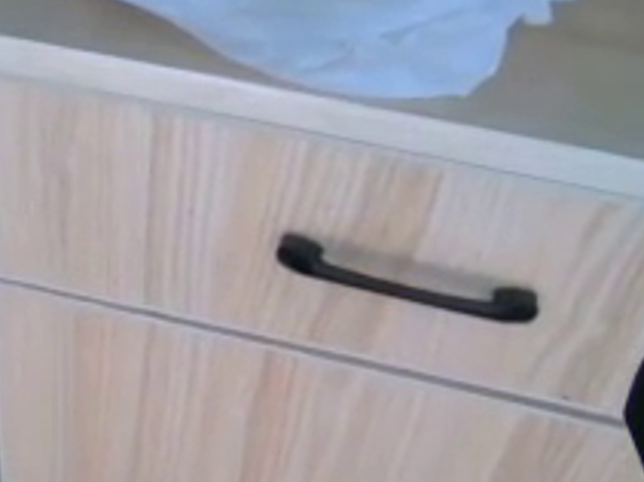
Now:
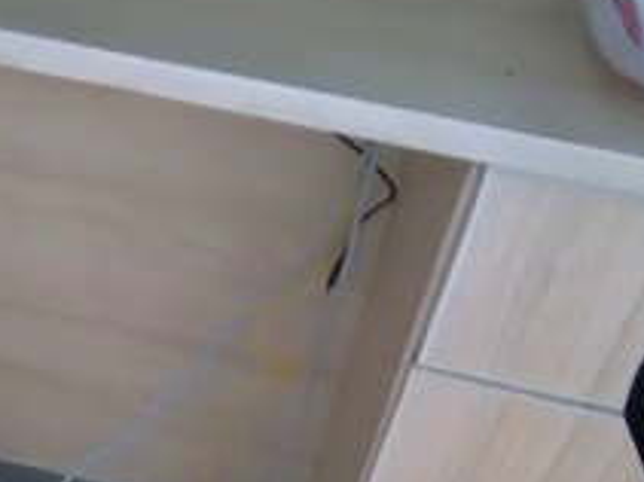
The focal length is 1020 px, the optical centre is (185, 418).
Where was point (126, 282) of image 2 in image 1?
out of view
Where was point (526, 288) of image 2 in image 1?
[50, 192]
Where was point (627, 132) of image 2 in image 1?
[94, 32]
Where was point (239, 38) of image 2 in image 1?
out of view
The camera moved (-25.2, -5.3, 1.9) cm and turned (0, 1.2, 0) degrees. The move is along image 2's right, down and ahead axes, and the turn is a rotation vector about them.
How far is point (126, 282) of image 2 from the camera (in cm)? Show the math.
Same point in image 1: out of view, so can't triangulate
Depth ≈ 117.0 cm
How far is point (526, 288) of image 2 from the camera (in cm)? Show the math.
Same point in image 1: (50, 192)
Lens distortion: small
With the camera's turn undone = (50, 192) rotated by (0, -1.2, 0) degrees = (28, 191)
Disparity in x = 28 - 526 = -498 px
Pixels from centre = 28 - 185 = -157 px
Depth = (focal length · move right - pixels from centre · move ahead) / disparity = (1020 · (-25.2) - (-157) · 1.9) / (-498) = (-25704 - (-298.3)) / (-498) = -25405.7 / (-498) = 51.0 cm
